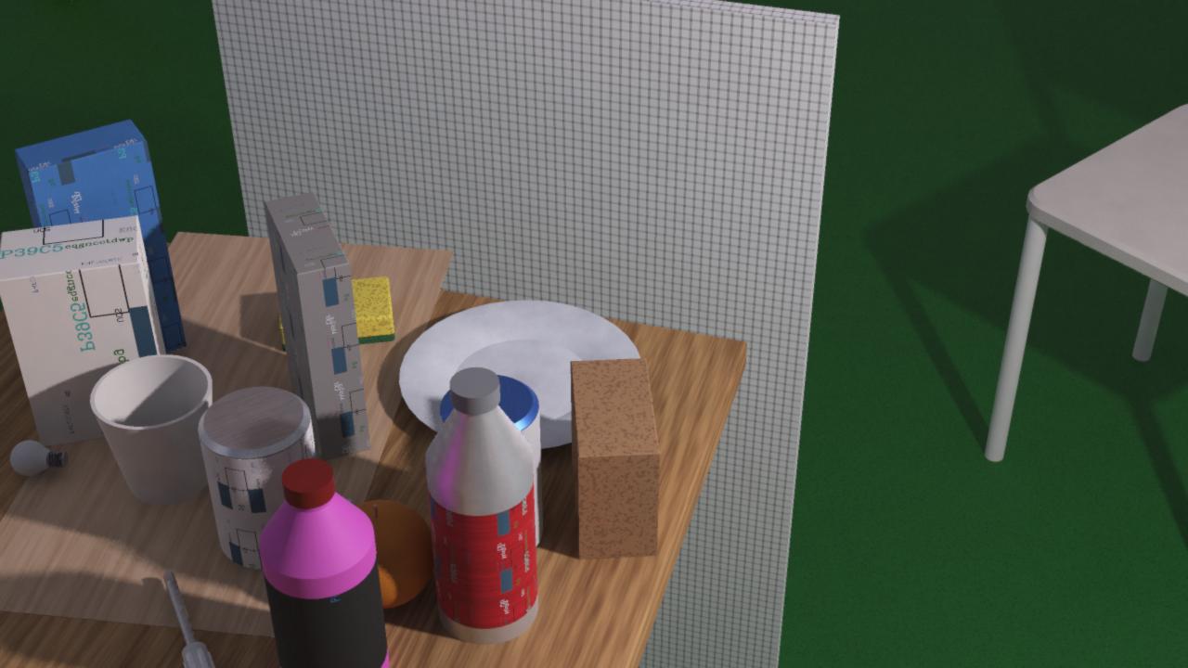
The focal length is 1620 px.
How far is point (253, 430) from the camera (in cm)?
106.5
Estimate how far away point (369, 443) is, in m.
1.213
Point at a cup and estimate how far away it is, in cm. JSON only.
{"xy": [152, 401], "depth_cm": 119.0}
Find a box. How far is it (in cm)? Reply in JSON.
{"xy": [318, 323], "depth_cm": 113.4}
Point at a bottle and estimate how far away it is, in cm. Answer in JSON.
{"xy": [482, 516], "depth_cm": 99.2}
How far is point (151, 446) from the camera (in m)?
1.123
